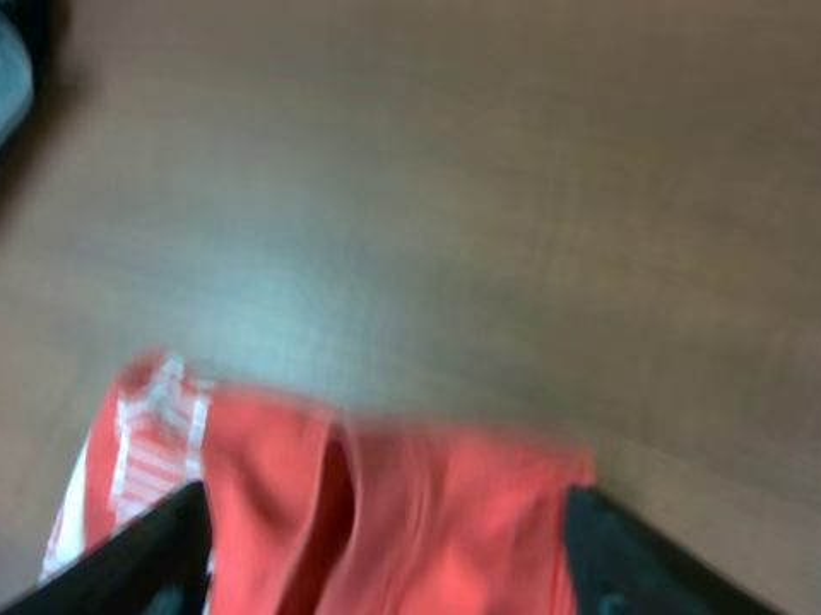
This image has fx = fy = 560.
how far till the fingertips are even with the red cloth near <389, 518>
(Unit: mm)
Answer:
78 millimeters from the fingertips.
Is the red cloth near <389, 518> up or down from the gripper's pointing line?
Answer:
Go down.
